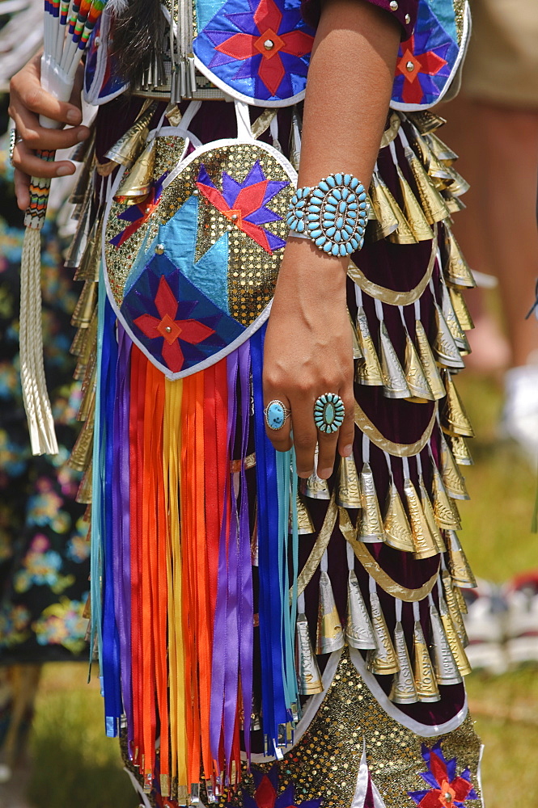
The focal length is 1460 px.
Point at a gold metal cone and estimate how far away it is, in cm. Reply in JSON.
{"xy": [328, 620], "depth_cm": 104.4}
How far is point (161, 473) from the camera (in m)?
1.058
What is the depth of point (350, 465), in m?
1.038
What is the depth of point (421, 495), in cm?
107.7
